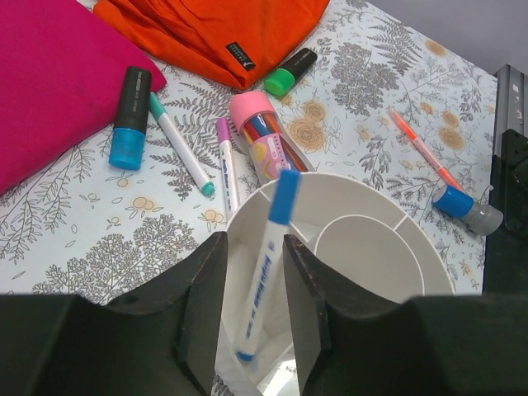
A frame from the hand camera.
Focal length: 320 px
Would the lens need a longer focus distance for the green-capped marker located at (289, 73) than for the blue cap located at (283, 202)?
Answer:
yes
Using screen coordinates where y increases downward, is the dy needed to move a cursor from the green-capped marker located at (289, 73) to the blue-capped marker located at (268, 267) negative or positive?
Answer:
positive
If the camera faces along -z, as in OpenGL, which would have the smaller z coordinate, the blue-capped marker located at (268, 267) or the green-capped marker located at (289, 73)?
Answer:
the green-capped marker
